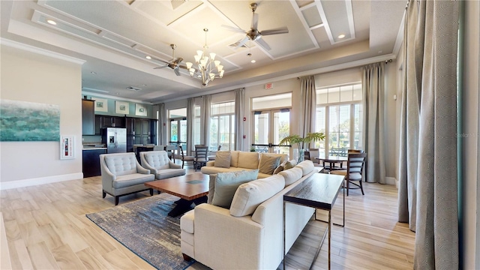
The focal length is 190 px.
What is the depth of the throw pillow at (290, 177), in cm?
220.9
